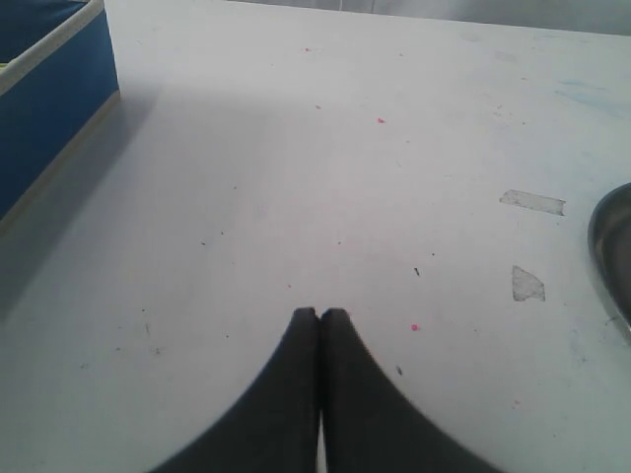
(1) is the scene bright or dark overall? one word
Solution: Bright
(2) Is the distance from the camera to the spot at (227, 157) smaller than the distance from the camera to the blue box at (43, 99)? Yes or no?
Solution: no
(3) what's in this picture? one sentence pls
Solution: A scuffed white tabletop with small marks and red specks, part of a blue box at the left edge and a dark, rounded object at the right edge.
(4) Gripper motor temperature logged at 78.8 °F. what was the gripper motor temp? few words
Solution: 78.8 °F
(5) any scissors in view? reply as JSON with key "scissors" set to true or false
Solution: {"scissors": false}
